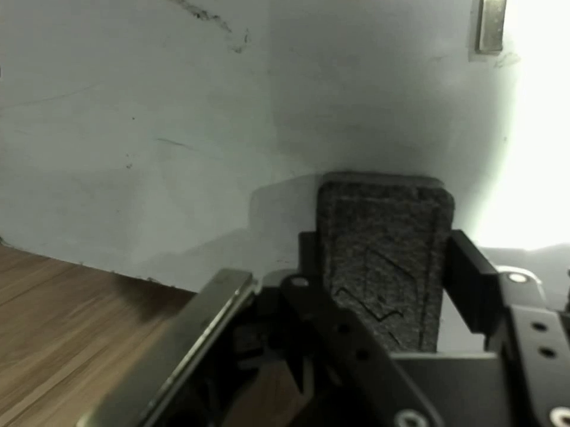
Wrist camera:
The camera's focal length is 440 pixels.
How far from the point at (197, 168) is the dark grey felt eraser @ (382, 237) in inches? Just the number.
3.6
i need the depth for the dark grey felt eraser @ (382, 237)
(Unit: inches) Just the number.
6.4
The point at (197, 168) is it farther from camera than the point at (568, 89)?
Yes
